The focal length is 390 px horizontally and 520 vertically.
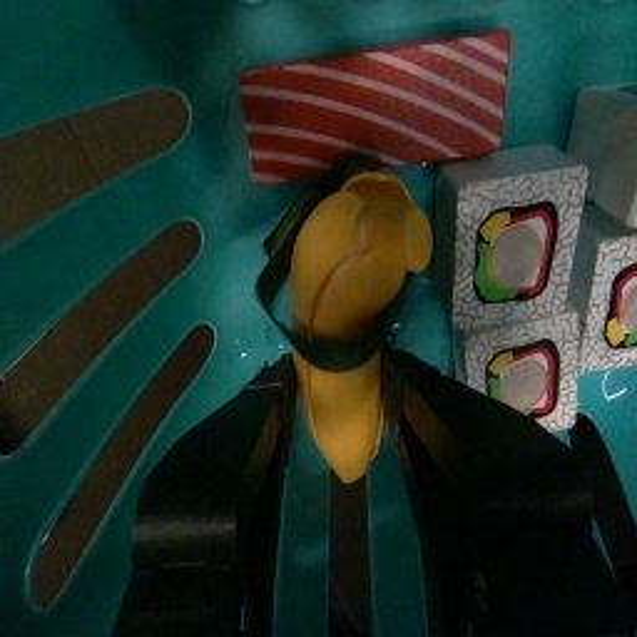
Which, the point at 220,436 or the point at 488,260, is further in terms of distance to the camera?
the point at 488,260

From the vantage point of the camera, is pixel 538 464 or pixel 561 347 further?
pixel 561 347

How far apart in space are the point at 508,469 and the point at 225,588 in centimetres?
5.4

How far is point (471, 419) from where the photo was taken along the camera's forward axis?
89 millimetres

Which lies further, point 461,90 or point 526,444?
point 461,90

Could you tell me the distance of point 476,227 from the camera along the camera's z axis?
116 millimetres

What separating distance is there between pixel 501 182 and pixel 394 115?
0.112ft

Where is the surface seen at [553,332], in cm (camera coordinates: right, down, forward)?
(7.8, 0.3, 12.8)

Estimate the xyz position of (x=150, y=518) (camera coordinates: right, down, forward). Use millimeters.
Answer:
(-30, 27, 70)

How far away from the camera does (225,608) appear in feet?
0.215

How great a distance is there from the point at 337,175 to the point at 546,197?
6.1cm

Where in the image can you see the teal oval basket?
(110, 299)

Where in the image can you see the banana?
(347, 294)

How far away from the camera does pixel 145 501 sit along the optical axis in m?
0.071

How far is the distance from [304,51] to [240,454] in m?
0.089

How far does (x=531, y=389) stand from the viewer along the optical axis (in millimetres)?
136

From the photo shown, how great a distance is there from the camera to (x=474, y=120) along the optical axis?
115 mm

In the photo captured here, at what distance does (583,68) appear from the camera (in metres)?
0.114

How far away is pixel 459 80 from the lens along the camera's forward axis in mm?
111
